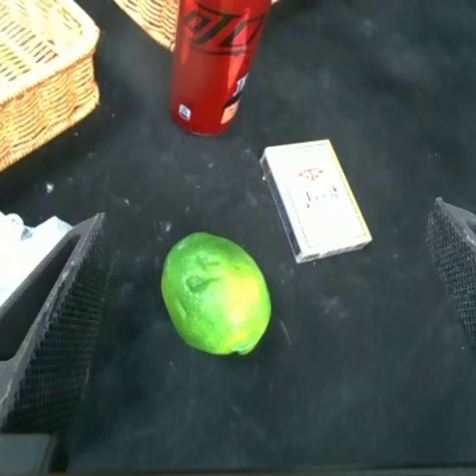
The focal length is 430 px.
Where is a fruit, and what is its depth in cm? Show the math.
Position in the image: (216, 294)
Edges: (192, 234), (239, 354)
Span in the image = √((239 − 192)² + (354 − 234)²) = 129 px
Real span ≈ 7.9 cm
Distance = focal length × real span / span in the image = 430 × 7.9 / 129 = 26.3 cm
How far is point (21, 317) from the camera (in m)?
0.08
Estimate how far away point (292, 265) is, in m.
0.33
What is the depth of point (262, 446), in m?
0.28
